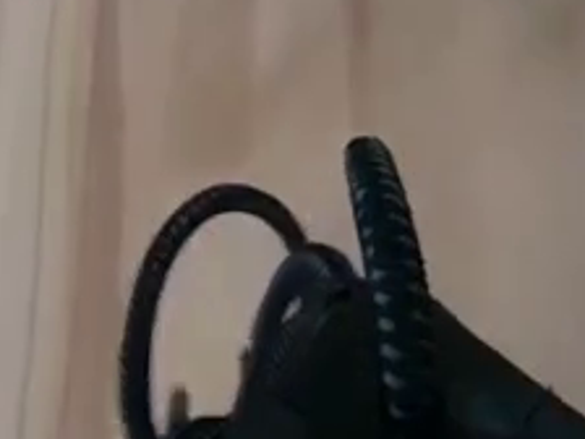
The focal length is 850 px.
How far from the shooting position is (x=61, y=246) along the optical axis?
382 millimetres

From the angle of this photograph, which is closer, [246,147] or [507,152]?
[507,152]

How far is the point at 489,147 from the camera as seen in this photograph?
0.30 metres

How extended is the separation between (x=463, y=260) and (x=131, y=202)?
152 millimetres

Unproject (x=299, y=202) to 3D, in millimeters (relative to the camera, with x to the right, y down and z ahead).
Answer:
(3, -7, 328)

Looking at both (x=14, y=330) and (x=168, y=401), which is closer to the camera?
(x=168, y=401)

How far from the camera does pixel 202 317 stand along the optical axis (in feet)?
1.10

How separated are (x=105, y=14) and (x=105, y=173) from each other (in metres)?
0.08

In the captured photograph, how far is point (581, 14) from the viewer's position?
293mm

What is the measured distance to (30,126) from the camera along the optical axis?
0.41 m

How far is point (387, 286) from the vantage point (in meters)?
0.10

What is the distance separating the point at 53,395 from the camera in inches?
14.22

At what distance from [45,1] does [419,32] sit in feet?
0.69

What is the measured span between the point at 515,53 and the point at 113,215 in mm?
183

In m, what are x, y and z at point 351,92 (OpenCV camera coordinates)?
(0.023, -0.050, 0.330)

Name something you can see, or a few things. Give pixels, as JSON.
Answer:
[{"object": "braided strand", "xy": [379, 236]}]

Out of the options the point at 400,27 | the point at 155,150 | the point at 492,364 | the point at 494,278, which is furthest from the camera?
the point at 155,150

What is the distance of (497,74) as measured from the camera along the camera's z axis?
303 mm
